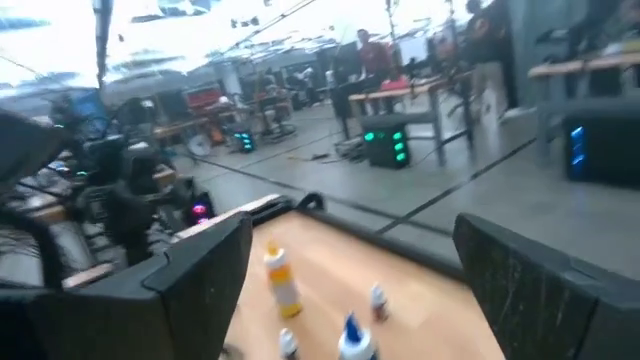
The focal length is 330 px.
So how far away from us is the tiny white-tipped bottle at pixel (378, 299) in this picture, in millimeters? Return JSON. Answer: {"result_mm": 408}
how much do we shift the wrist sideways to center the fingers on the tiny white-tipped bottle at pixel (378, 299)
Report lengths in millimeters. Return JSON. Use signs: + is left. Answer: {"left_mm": -64}
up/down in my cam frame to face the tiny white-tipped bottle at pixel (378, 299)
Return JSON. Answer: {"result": "down"}
